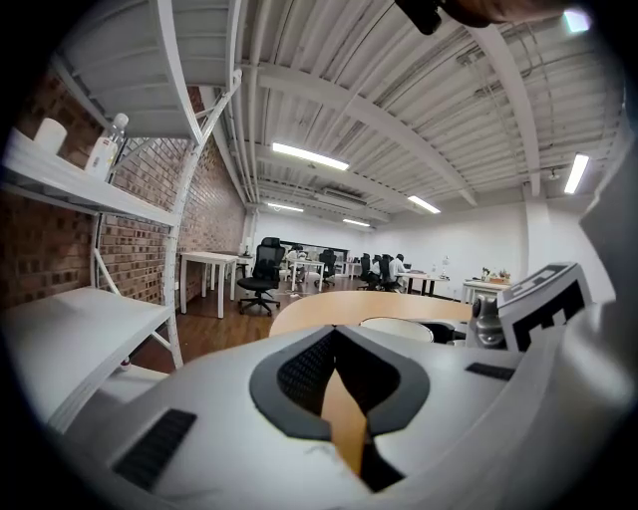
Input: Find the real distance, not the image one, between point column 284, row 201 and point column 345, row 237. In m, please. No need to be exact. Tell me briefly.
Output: roughly 2.3 m
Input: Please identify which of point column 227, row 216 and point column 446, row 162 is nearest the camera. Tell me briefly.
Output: Point column 446, row 162 is nearer the lens.
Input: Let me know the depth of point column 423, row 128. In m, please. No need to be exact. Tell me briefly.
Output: 1.5 m or so.
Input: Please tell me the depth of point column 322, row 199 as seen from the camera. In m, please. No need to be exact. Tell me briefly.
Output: Roughly 4.0 m.
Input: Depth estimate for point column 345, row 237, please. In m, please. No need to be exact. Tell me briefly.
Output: It's about 5.0 m away.
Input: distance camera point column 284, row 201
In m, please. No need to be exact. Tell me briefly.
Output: 4.3 m or so.
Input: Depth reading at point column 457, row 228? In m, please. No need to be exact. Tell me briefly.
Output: The camera is 3.2 m from point column 457, row 228.
